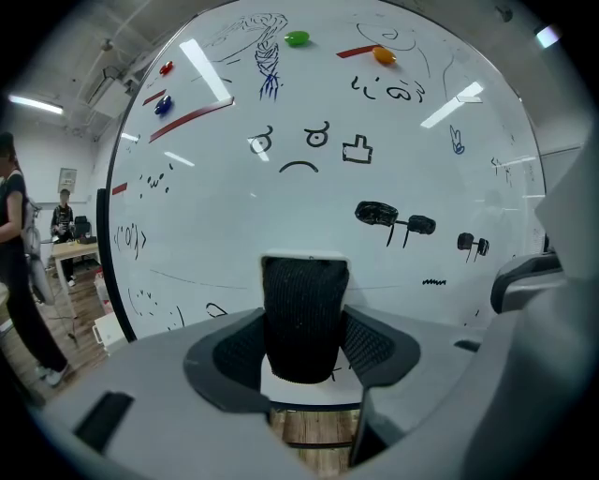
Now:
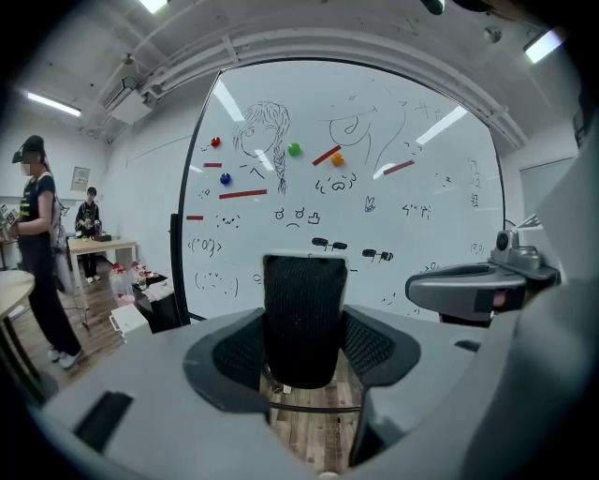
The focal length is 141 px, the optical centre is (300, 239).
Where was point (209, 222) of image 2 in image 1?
[132, 192]
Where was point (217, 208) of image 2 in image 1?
[143, 161]
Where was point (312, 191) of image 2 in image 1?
[344, 93]
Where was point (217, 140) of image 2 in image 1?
[169, 65]
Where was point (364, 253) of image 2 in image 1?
[459, 243]
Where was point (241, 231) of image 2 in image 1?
[173, 198]
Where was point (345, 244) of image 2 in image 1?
[432, 220]
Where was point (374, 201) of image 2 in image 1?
[461, 137]
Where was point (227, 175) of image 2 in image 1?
[167, 99]
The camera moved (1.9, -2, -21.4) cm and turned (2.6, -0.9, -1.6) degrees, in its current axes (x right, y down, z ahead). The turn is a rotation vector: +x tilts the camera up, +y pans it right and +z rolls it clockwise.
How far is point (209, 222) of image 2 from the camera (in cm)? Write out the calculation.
In image 1: (132, 192)
Lens distortion: too large to triangulate
Estimated depth ≈ 33.4 cm
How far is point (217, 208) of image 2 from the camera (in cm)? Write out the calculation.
In image 1: (143, 161)
Lens distortion: too large to triangulate
Estimated depth ≈ 32.9 cm
